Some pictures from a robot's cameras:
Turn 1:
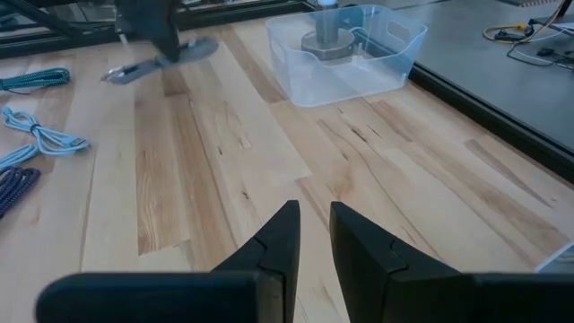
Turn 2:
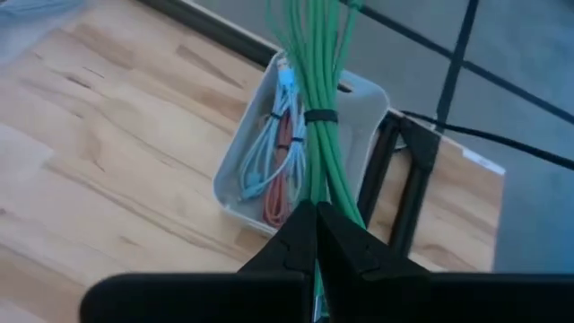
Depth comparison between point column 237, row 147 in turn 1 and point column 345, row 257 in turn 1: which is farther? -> point column 237, row 147 in turn 1
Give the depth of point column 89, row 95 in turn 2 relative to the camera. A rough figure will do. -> ~33 centimetres
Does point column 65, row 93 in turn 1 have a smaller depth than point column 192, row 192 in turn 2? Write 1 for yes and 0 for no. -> 0
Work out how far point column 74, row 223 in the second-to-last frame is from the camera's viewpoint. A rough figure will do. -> ~26 centimetres
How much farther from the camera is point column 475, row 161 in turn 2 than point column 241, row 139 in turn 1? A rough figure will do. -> 7 centimetres
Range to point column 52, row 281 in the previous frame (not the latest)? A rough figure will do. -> ~23 centimetres
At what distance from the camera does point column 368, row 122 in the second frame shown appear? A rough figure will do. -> ~34 centimetres
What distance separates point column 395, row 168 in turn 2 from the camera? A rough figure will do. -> ~38 centimetres
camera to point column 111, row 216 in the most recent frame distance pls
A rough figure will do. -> ~29 centimetres
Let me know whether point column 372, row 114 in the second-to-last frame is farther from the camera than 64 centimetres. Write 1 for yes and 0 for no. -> 0
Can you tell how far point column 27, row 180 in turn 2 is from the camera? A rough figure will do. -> ~29 centimetres
